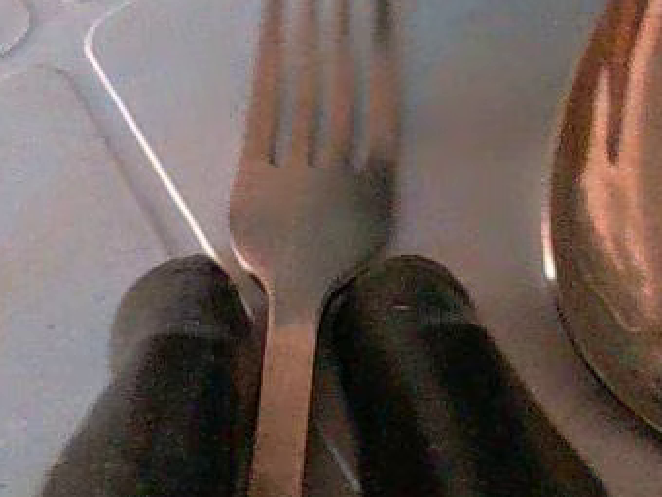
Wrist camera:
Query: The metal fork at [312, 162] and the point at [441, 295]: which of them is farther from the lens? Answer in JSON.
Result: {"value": "metal fork at [312, 162]"}
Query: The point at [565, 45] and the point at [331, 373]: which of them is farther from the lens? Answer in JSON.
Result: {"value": "point at [565, 45]"}
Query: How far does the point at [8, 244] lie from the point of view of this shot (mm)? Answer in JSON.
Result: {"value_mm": 109}
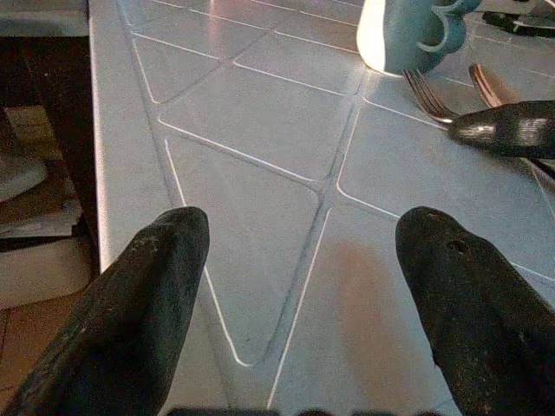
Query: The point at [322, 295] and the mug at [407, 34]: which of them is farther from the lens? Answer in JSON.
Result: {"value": "mug at [407, 34]"}
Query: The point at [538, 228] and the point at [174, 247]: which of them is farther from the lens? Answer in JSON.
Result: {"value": "point at [538, 228]"}
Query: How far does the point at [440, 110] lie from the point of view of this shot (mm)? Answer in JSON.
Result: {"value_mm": 237}
